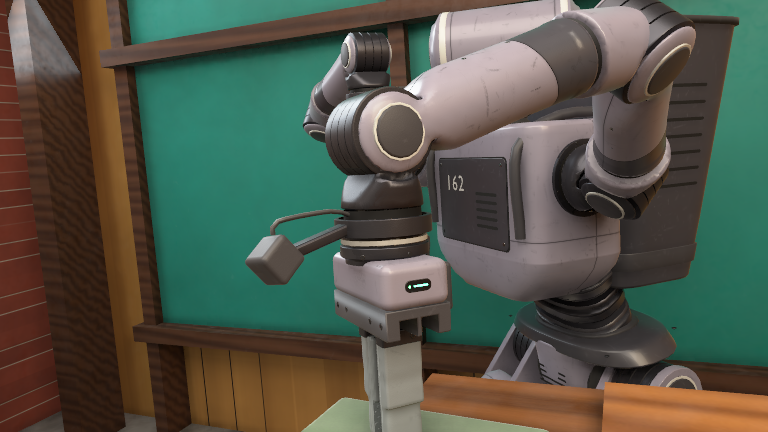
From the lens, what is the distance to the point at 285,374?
219.8 centimetres

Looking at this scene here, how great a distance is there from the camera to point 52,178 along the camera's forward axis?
213.7cm

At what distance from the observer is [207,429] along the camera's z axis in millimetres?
2353

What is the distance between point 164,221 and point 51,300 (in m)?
0.519

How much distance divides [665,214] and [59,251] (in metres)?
2.053

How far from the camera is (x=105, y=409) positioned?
2.336 metres

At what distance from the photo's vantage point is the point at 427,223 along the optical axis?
0.402 meters

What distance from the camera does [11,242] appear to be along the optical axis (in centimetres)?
243.1

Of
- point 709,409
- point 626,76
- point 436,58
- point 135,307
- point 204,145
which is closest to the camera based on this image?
point 709,409

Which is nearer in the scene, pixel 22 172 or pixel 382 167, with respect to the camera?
pixel 382 167

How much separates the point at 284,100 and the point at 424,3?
0.576m

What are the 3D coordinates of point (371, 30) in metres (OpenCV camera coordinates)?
(-0.038, -0.568, 1.786)

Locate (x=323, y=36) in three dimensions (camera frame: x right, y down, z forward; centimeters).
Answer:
(-19.0, -56.5, 183.4)

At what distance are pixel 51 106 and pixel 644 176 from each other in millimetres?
2123

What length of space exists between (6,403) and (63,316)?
0.570 m

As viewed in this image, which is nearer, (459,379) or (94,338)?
(459,379)

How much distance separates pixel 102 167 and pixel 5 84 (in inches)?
20.84

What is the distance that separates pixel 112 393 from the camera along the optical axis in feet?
7.770

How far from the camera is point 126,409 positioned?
8.387ft

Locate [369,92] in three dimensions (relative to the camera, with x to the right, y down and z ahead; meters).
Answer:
(-0.010, -0.082, 0.385)

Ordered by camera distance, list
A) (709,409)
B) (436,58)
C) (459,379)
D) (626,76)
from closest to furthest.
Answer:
(709,409) → (626,76) → (459,379) → (436,58)

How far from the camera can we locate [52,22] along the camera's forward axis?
7.042ft

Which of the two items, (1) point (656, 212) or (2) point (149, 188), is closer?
(1) point (656, 212)
